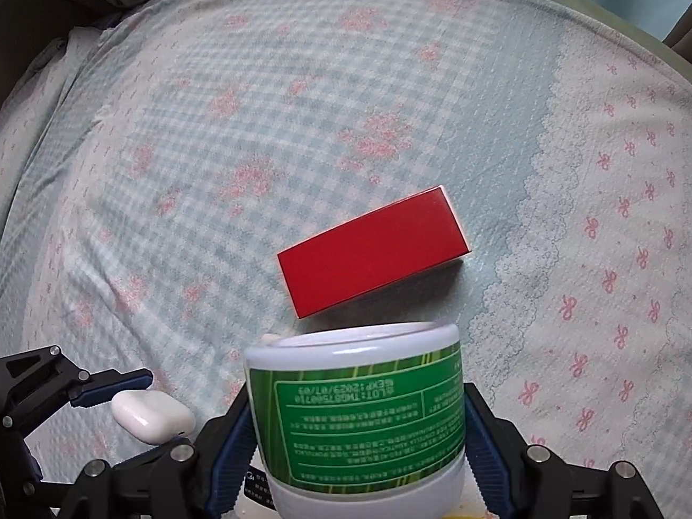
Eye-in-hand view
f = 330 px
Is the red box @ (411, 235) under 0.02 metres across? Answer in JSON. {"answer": false}
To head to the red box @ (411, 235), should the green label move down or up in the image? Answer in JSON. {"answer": "up"}
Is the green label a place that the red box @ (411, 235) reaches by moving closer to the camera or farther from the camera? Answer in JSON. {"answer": "closer"}
